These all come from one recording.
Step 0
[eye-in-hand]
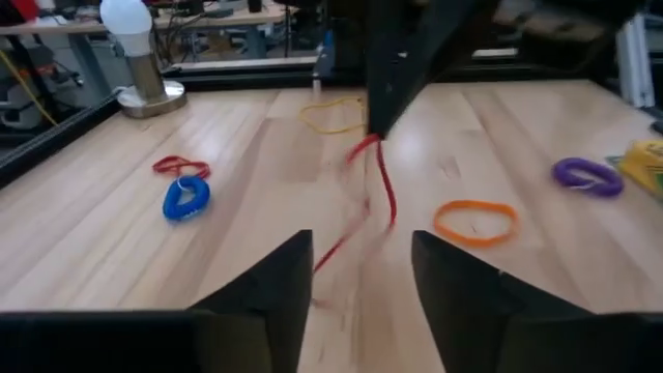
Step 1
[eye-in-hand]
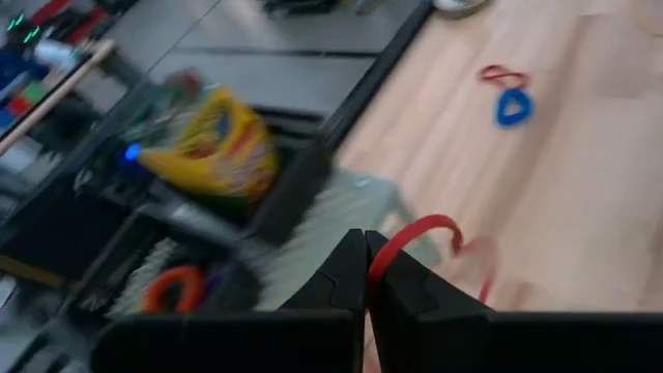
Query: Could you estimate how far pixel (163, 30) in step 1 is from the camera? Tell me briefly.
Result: Its depth is about 3977 mm.
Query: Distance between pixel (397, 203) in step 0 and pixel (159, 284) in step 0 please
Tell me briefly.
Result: It comes to 197 mm.
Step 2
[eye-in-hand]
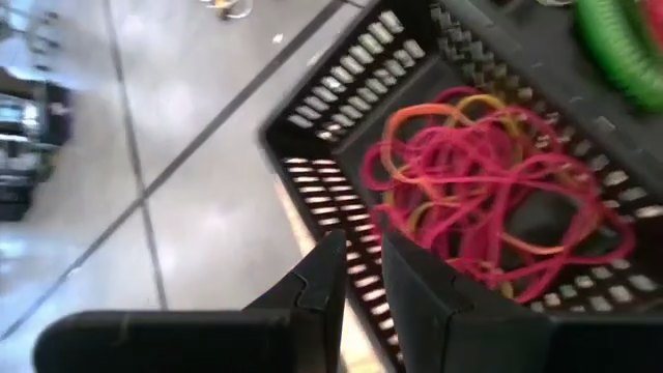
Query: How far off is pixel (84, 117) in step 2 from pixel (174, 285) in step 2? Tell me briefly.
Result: 2156 mm
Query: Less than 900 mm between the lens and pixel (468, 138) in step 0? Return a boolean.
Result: true
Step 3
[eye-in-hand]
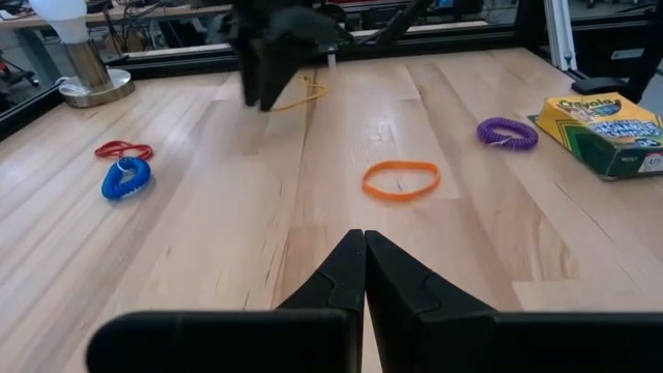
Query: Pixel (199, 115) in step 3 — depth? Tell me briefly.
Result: 428 mm or so.
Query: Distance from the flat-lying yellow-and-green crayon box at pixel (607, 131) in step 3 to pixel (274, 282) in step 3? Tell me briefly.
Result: Around 288 mm, point to point.
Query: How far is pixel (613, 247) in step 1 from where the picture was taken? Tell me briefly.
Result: 298 mm or so.
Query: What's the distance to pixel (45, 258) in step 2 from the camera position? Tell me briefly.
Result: Estimated at 3355 mm.
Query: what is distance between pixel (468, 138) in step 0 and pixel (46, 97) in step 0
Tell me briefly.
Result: ~2992 mm
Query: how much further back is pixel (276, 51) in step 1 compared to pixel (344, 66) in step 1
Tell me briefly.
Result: Around 667 mm deeper.
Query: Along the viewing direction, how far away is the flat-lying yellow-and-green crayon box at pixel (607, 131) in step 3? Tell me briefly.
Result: Somewhere near 270 mm.
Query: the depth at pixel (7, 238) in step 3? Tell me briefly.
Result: 271 mm or so.
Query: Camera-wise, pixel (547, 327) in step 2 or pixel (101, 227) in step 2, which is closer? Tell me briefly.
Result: Pixel (547, 327) in step 2, I think.
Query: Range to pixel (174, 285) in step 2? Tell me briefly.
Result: It's about 2027 mm away.
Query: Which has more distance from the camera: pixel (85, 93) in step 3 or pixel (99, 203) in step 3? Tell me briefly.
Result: Pixel (85, 93) in step 3 is the more distant one.
